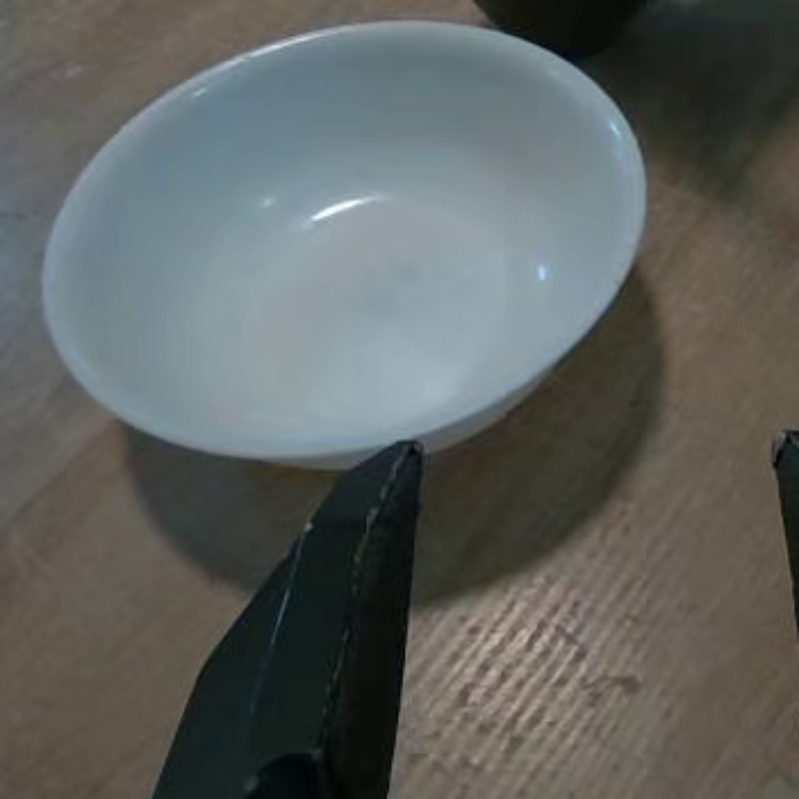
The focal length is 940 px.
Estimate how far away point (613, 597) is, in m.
0.23
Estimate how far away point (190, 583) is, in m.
0.23
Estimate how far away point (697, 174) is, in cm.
30.2
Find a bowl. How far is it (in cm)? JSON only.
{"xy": [347, 242], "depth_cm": 28.5}
